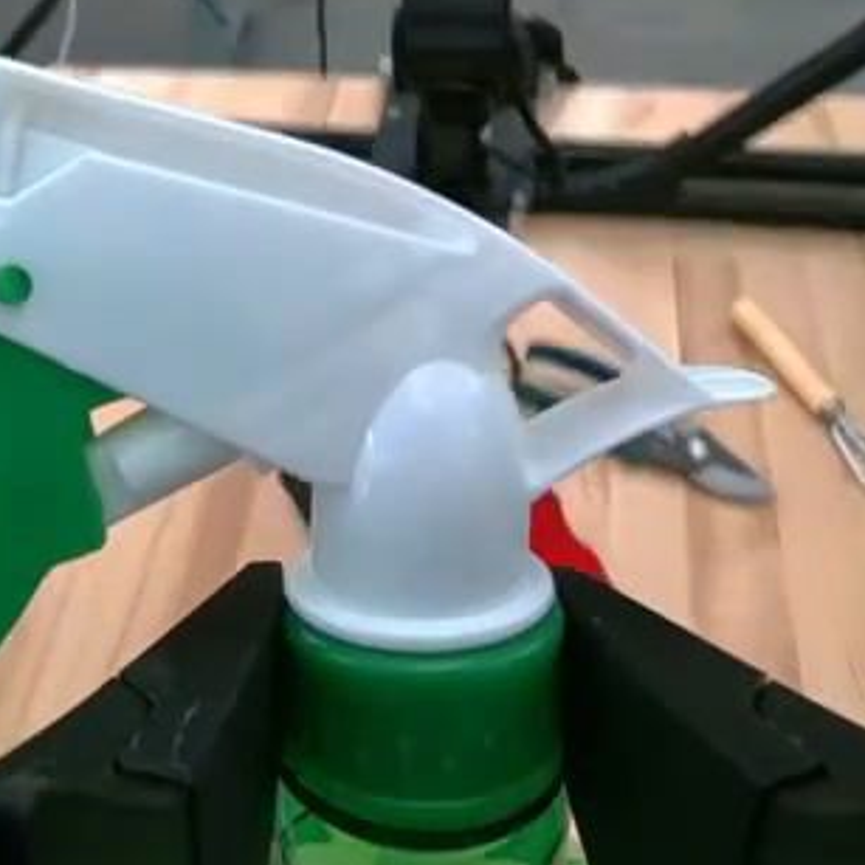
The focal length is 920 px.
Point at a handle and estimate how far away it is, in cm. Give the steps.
Pixel: (756, 322)
Endpoints: (735, 300), (828, 407)
Span in pixels = sqrt((828 - 735)^2 + (407 - 300)^2) = 142 px
True span ≈ 9.4 cm
Distance from the camera = focal length * true span / span in pixels = 920 * 9.4 / 142 = 60.9 cm
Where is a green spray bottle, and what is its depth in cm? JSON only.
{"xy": [204, 269], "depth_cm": 7.9}
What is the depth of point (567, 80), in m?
0.797
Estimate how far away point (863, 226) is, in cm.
66.2
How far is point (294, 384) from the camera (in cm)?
8.2
